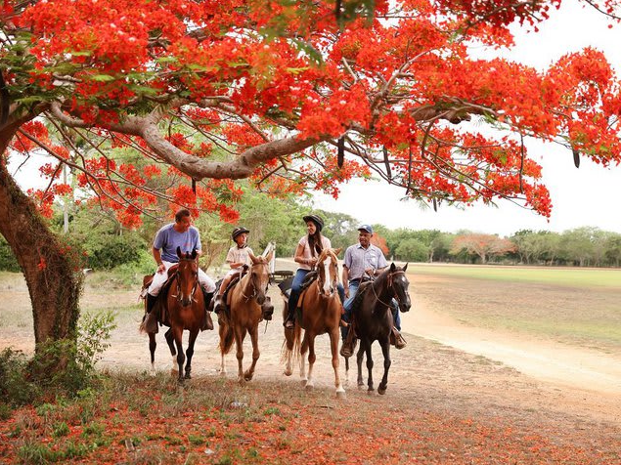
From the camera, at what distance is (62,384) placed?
8057 mm

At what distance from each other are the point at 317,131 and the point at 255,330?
474cm

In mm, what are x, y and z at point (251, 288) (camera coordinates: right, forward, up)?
(-866, 9586, -830)

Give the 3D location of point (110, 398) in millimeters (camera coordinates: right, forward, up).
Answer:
(-2385, 7774, -1981)

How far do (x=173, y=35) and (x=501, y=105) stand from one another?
4.17m

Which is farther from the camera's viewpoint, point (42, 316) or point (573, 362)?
point (573, 362)

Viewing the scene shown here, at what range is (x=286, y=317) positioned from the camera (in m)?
10.4

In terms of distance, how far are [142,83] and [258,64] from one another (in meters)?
1.37

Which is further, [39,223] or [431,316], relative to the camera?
[431,316]

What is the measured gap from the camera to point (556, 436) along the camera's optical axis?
771cm

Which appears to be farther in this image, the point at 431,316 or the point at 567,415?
the point at 431,316

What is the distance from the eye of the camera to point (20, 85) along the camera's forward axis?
6.45m

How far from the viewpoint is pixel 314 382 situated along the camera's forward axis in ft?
34.9

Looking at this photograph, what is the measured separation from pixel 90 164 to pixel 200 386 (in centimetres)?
649

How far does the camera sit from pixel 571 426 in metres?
8.33

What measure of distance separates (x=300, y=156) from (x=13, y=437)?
6.36m

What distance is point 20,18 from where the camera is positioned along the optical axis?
6.60 metres

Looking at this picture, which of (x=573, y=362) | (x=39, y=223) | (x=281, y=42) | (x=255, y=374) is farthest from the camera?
(x=573, y=362)

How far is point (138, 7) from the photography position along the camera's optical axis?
7979mm

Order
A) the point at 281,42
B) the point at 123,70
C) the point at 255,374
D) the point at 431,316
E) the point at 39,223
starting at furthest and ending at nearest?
the point at 431,316 → the point at 255,374 → the point at 39,223 → the point at 281,42 → the point at 123,70

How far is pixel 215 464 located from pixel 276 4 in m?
3.93

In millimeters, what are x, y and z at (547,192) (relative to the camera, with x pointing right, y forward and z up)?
(3409, 9316, 571)

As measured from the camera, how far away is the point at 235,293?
10041 millimetres
